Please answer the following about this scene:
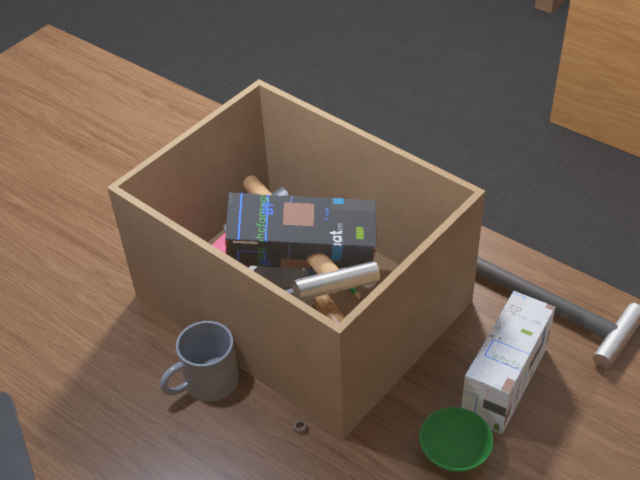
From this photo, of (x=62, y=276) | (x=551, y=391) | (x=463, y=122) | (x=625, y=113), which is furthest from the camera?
(x=463, y=122)

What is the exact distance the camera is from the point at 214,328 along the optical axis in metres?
1.296

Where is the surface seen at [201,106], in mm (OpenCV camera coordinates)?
(-216, -244, 1749)

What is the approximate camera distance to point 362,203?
1269 mm

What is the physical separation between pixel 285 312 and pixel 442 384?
0.921 feet

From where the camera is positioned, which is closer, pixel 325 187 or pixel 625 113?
pixel 325 187

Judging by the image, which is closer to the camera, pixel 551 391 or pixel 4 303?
pixel 551 391

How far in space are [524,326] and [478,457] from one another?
0.179 m

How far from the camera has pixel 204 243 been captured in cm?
119.7

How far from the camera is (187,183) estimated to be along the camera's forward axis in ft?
4.573

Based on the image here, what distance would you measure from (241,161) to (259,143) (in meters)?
0.043

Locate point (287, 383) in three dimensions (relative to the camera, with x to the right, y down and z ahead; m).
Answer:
(-0.043, 0.189, 1.261)

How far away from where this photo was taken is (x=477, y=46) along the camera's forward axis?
342.6cm

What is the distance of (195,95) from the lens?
1.773 m

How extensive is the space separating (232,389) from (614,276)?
1634 millimetres

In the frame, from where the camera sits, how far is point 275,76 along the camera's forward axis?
334.6cm

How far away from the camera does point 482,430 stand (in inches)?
48.35
